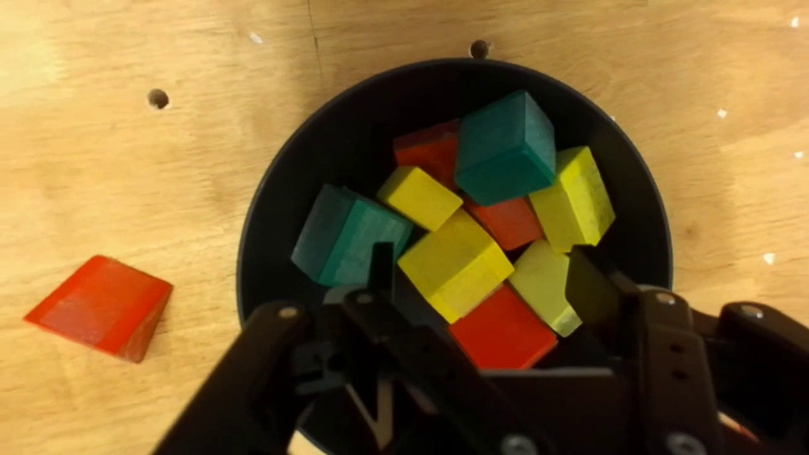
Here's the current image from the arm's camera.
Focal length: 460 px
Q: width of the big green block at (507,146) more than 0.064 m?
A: No.
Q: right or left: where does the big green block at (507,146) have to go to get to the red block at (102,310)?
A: left
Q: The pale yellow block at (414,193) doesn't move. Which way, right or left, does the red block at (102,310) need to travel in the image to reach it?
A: right
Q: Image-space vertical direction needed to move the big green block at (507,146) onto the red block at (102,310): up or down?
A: down
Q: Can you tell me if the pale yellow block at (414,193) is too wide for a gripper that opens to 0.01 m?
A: Yes.
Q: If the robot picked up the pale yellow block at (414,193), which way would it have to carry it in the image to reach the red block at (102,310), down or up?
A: down
